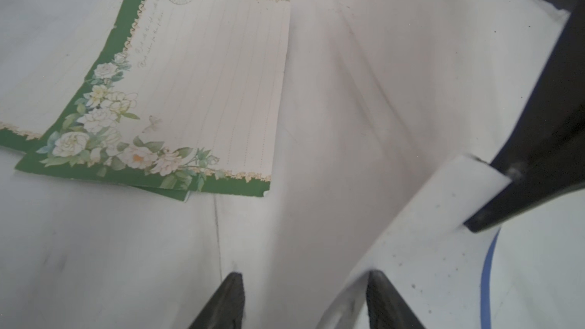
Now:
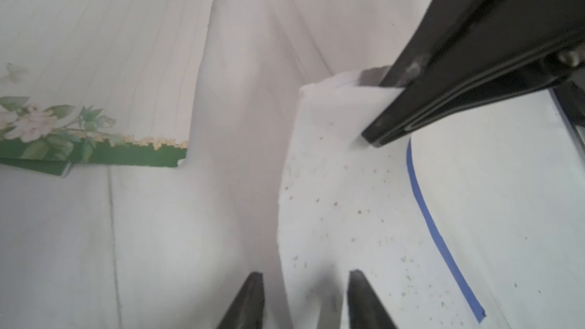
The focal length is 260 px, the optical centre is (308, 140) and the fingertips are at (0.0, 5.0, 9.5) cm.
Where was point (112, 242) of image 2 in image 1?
[218, 255]
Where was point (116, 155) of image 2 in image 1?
[219, 186]
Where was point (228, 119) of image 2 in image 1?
[301, 155]
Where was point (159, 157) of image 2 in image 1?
[249, 188]
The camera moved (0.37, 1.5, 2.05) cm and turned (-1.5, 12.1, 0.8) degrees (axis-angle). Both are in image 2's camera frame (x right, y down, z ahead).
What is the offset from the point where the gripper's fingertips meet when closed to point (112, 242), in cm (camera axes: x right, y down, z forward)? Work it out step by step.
In image 1: (218, 255)
Lens distortion: small
With the camera's turn undone = (218, 255) rotated by (1.5, -12.1, -0.8) degrees = (154, 260)
Shift in x = 154 - 112 = 42 px
Pixels from centre = 154 - 308 = -154 px
Depth = (focal length × move right - pixels from centre × move ahead) / shift = (260 × 0.37 - (-154) × 2.05) / 42 = (96.2 - (-315.7)) / 42 = 411.9 / 42 = 9.8 cm
Right of the camera ≈ -7.4 cm
Down from the camera ≈ 3.6 cm
Offset = (right, down, depth) - fingertips = (-7.4, 3.6, 9.8) - (0.0, 5.0, 9.5) = (-7.4, -1.4, 0.3) cm
Between the fingers? no
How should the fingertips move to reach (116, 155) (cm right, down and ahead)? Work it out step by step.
In image 1: (219, 186)
Lens distortion: small
With the camera's turn undone = (219, 186) rotated by (1.5, -12.1, -0.8) degrees = (153, 185)
Shift in x = 153 - 116 = 37 px
Pixels from centre = 153 - 308 = -155 px
Depth = (focal length × move right - pixels from centre × move ahead) / shift = (260 × 0.37 - (-155) × 2.05) / 37 = (96.2 - (-317.75)) / 37 = 413.95 / 37 = 11.2 cm
Right of the camera = (x - centre x) × depth / focal length = (116 - 308) × 11.2 / 260 = -8.3 cm
Down from the camera = (y - centre y) × depth / focal length = (155 - 140) × 11.2 / 260 = 0.6 cm
Offset = (right, down, depth) - fingertips = (-8.3, 0.6, 11.2) - (0.0, 5.0, 9.5) = (-8.3, -4.4, 1.7) cm
Between the fingers? no
